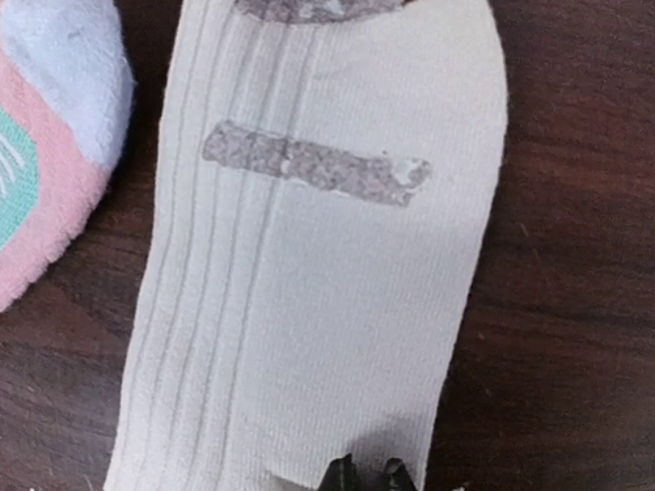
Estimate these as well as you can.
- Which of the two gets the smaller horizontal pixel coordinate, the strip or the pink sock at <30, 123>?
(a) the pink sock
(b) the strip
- (a)
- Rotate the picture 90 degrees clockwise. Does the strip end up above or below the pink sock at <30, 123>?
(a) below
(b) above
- (a)
